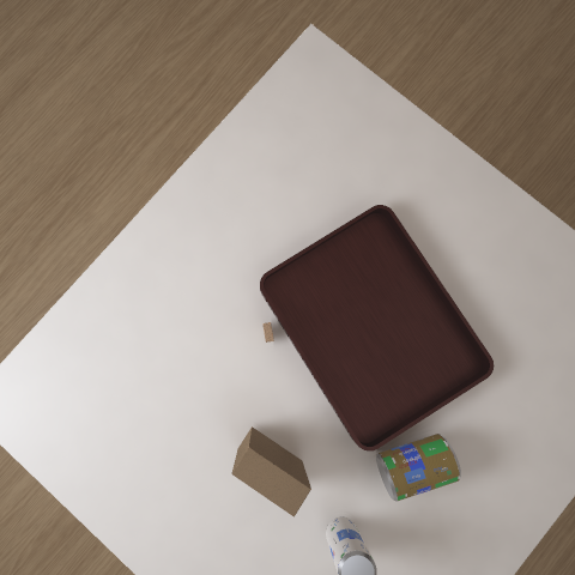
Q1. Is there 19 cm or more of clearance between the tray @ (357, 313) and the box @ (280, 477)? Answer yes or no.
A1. No

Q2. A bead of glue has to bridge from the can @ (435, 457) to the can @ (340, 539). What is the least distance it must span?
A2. 7 cm

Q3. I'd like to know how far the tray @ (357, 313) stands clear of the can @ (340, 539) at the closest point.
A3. 12 cm

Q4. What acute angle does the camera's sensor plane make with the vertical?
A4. 83 degrees

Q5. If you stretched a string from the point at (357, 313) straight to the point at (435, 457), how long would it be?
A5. 25 cm

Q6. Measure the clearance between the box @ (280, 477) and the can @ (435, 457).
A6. 12 cm

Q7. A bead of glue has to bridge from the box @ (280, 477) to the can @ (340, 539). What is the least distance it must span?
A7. 9 cm

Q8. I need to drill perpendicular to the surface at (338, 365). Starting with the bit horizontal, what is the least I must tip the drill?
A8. 90 degrees

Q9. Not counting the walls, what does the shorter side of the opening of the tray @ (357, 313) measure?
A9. 25 cm

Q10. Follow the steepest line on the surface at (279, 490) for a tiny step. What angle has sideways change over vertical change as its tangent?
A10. 90 degrees

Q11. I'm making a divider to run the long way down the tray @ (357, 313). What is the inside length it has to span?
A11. 32 cm

